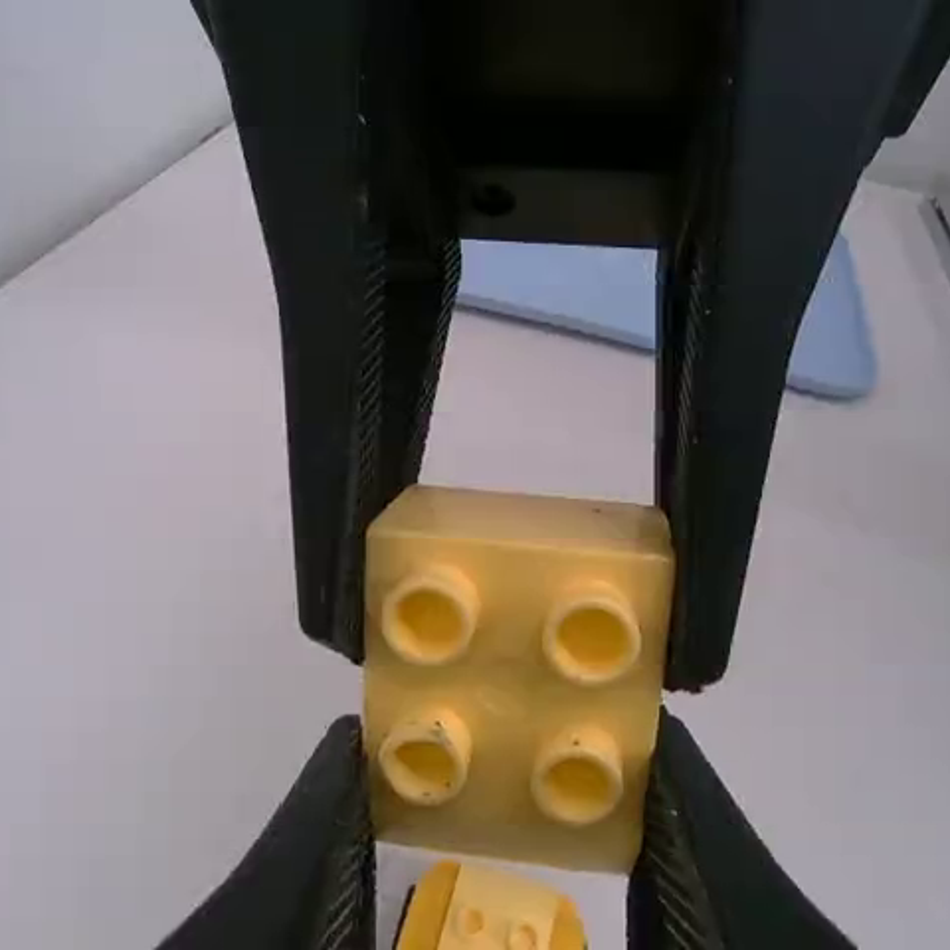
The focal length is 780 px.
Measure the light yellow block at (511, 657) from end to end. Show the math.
True size ~ 3.8 cm
Edges: (494, 853), (525, 498)
Size in pixels = sqrt((525 - 494)**2 + (853 - 498)**2) = 356 px
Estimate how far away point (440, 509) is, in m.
0.08
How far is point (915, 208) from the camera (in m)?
0.80
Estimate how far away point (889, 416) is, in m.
0.52
